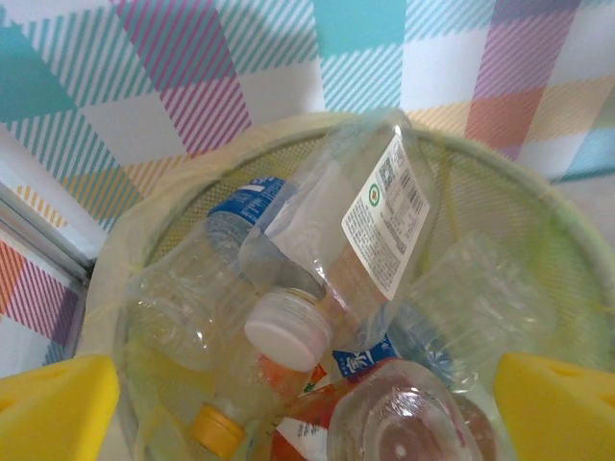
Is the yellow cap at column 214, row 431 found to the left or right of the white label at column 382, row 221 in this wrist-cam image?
left
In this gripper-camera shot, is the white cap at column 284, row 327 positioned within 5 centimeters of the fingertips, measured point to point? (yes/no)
no
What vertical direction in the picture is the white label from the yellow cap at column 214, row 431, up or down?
up
